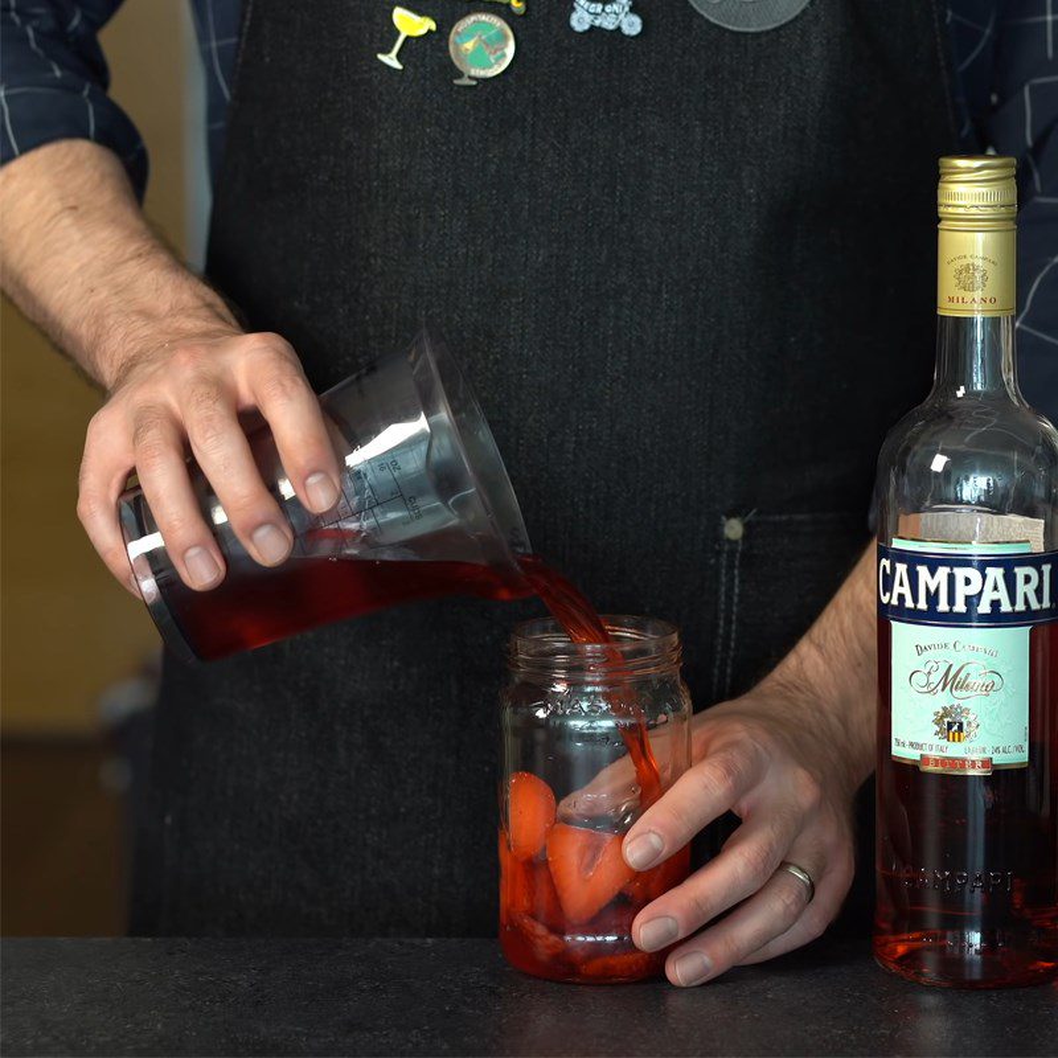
From this photo, how wide is the glass measuring cup in cm? Leave out the unit.
8
How long is the glass measuring cup in actual size in cm? Leave out the unit.
14
Looking at the picture, what's the actual width of the round pin seen at (480, 46) in cm? Leave out the unit.
3
For my lab report, what is the width of the glass jar seen at (586, 794) in cm? Leave out the unit.
6
The strawberry seen at (585, 869) width in cm? Leave out the unit.
3
How do the glass jar seen at (586, 794) and the round pin seen at (480, 46) compare, which is closer to the camera?
glass jar
